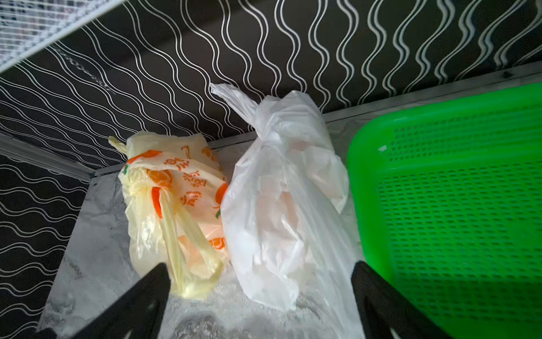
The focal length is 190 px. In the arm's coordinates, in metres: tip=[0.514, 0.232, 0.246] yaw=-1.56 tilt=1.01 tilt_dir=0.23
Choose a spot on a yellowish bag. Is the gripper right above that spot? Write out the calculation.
Yellowish bag: at (172, 178)
Going straight down, the gripper lands at: (314, 277)
Offset right in the image ≈ -0.155 m
Offset up in the image ≈ 0.107 m
Image right, in the arm's axes = (cos(yaw), sin(yaw)) = (cos(-1.56), sin(-1.56)) = (0.011, -1.000)
Image up, in the arm's axes = (-sin(yaw), cos(yaw)) = (1.000, 0.011)
Move = offset right × image right + offset up × image up = -0.155 × (0.011, -1.000) + 0.107 × (1.000, 0.011) = (0.105, 0.156) m
Target = tip + move = (0.514, 0.232) + (0.105, 0.156) = (0.619, 0.388) m
Distance to move = √(0.105² + 0.156²) = 0.188 m
Lined up (within 0.02 m)? 0.188 ≥ 0.02, so no
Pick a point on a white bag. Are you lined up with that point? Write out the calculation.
White bag: at (288, 241)
Going straight down, the gripper lands at: (314, 277)
Offset right in the image ≈ -0.010 m
Offset up in the image ≈ 0.030 m
Image right, in the arm's axes = (cos(yaw), sin(yaw)) = (cos(-1.56), sin(-1.56)) = (0.011, -1.000)
Image up, in the arm's axes = (-sin(yaw), cos(yaw)) = (1.000, 0.011)
Move = offset right × image right + offset up × image up = -0.010 × (0.011, -1.000) + 0.030 × (1.000, 0.011) = (0.030, 0.010) m
Target = tip + move = (0.514, 0.232) + (0.030, 0.010) = (0.544, 0.242) m
Distance to move = √(0.030² + 0.010²) = 0.032 m
Lined up (within 0.02 m)? 0.032 ≥ 0.02, so no
